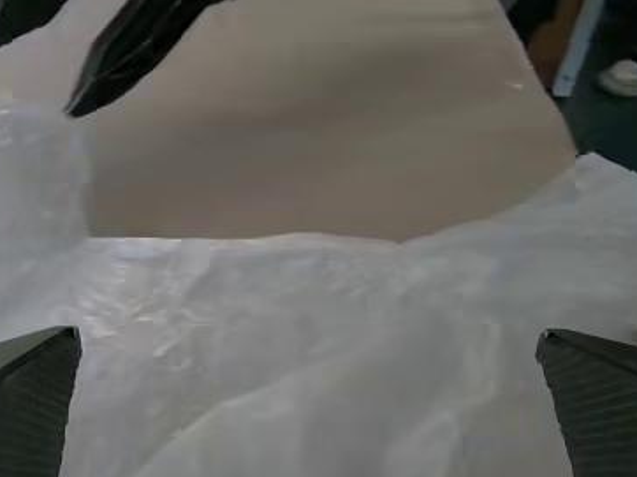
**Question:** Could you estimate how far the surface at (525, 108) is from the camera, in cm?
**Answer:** Roughly 39.3 cm

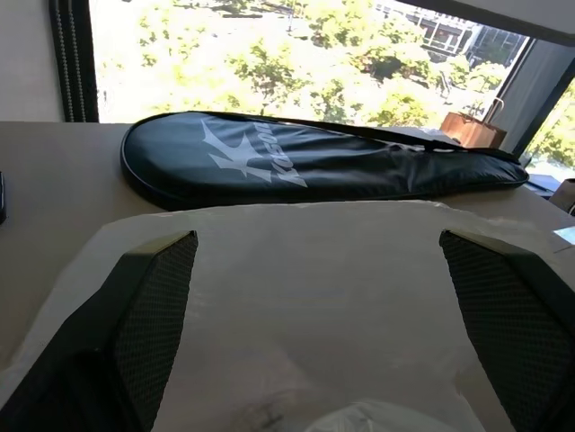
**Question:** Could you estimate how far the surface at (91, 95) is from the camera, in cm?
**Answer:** Roughly 64.0 cm

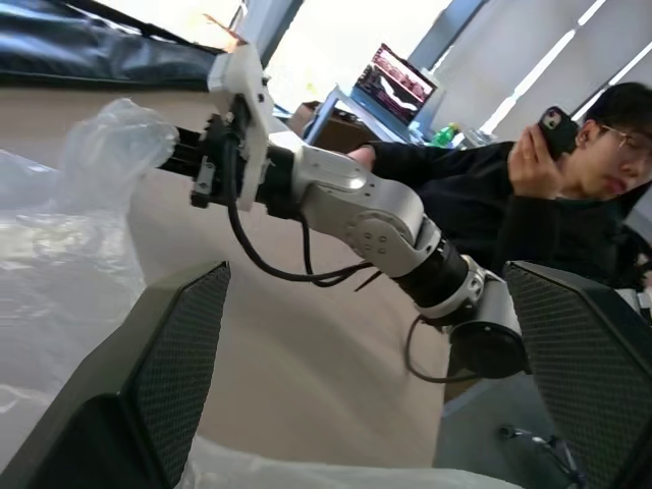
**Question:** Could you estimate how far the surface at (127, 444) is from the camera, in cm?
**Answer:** Roughly 6.0 cm

